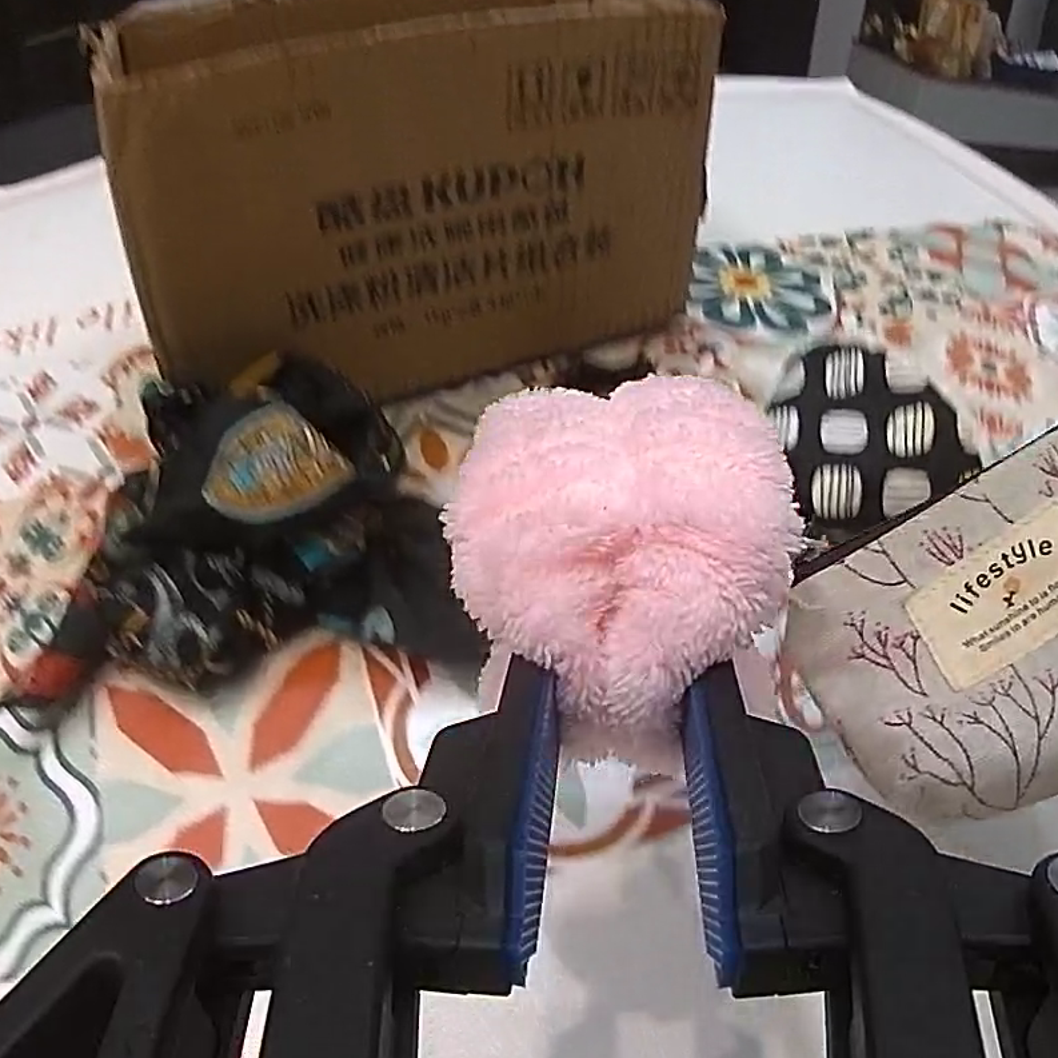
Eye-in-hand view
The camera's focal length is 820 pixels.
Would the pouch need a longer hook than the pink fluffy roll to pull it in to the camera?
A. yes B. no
A
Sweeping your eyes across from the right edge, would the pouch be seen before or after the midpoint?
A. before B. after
A
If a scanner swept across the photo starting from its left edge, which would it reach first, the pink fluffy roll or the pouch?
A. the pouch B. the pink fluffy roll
B
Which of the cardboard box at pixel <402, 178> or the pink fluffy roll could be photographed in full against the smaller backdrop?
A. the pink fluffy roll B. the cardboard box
A
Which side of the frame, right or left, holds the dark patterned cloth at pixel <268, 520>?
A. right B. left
B
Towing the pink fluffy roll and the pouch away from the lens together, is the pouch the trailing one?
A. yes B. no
B
